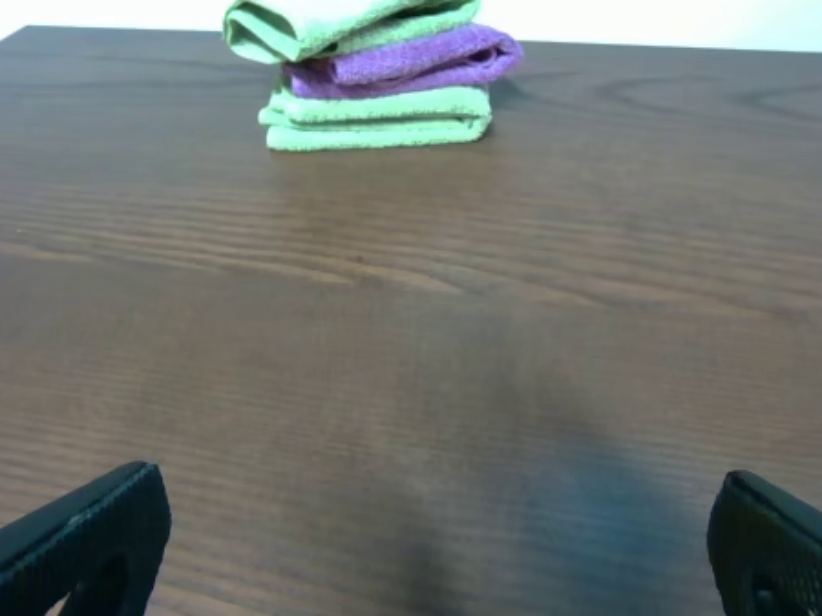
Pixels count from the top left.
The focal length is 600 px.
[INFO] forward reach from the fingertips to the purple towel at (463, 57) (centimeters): 37.7
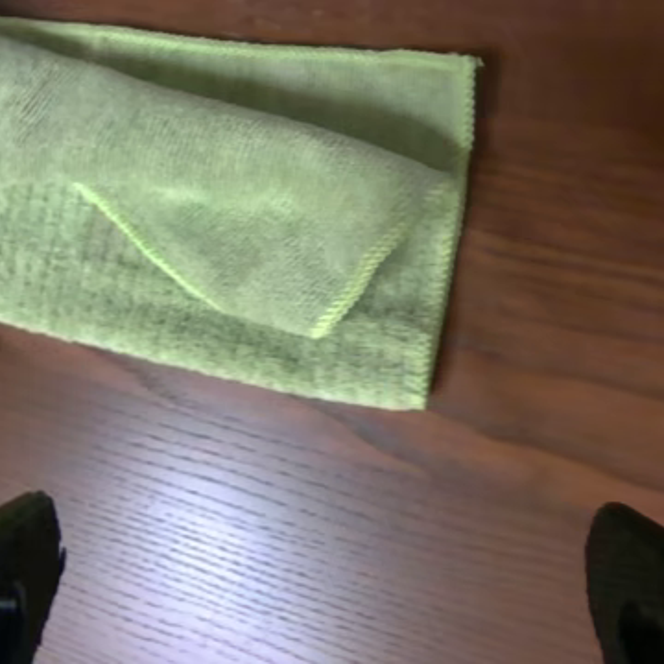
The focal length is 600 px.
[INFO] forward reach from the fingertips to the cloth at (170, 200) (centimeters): 15.0
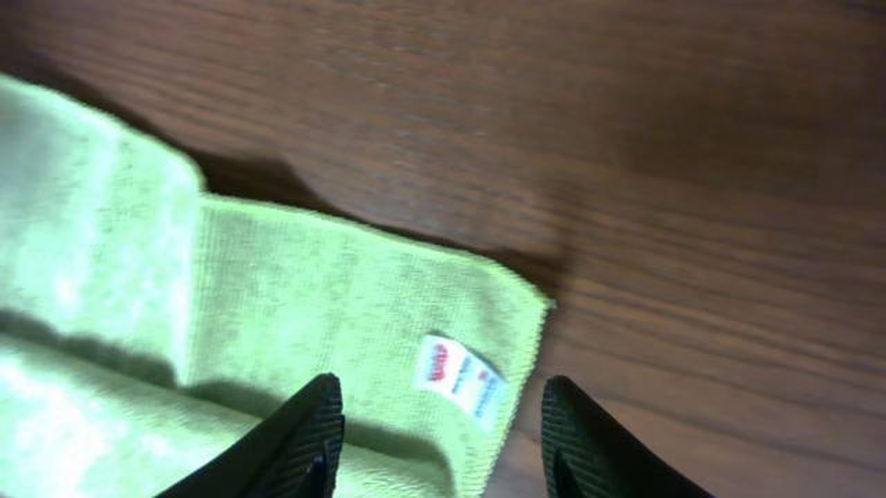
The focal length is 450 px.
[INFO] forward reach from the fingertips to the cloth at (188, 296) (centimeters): 9.5
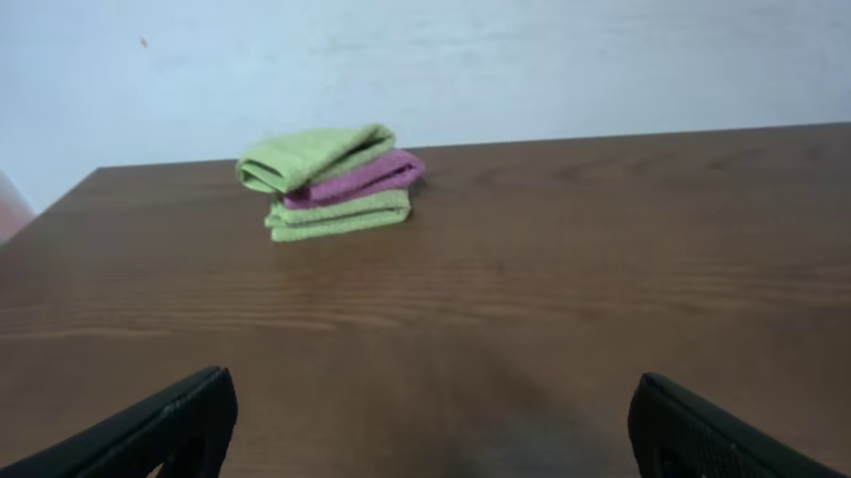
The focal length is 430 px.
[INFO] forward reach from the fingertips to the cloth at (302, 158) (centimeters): 36.3
